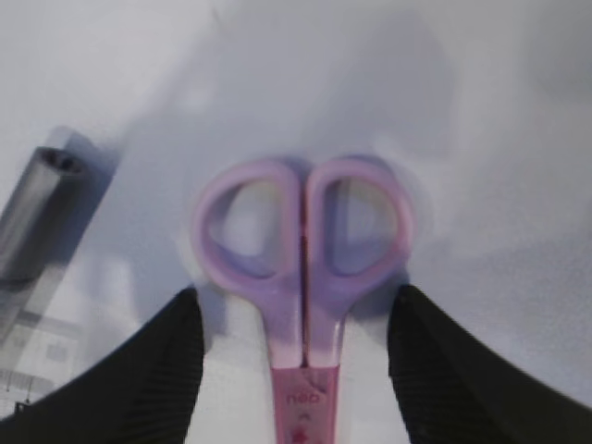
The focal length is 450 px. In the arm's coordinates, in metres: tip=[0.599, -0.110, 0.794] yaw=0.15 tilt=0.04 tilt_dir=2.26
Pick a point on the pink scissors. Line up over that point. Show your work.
Pink scissors: pixel (304, 268)
Going straight down, the gripper lands at: (293, 299)
Error right in the image ~ 0.003 m
Error up in the image ~ 0.011 m
Image right, in the arm's axes = (cos(yaw), sin(yaw)) = (cos(0.15), sin(0.15)) = (0.989, 0.149)
Image up, in the arm's axes = (-sin(yaw), cos(yaw)) = (-0.149, 0.989)
Move = error right * image right + error up * image up = 0.003 * (0.989, 0.149) + 0.011 * (-0.149, 0.989) = (0.001, 0.011) m
New position = tip + move = (0.599, -0.110) + (0.001, 0.011) = (0.600, -0.099) m
Length of the move = sqrt(0.001**2 + 0.011**2) = 0.011 m
Already lined up (within 0.02 m)? 0.011 < 0.02, so yes
